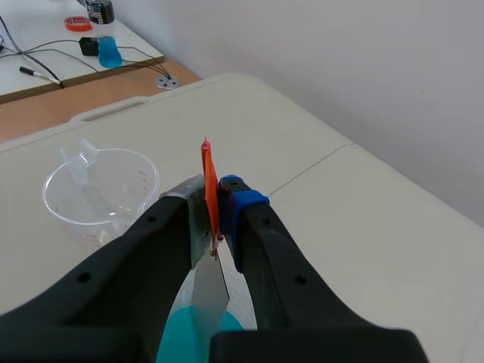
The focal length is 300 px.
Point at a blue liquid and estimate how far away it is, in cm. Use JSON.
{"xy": [110, 57], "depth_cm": 92.0}
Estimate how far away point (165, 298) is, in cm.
9.1
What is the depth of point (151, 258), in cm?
8.1
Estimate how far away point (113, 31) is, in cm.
88.5
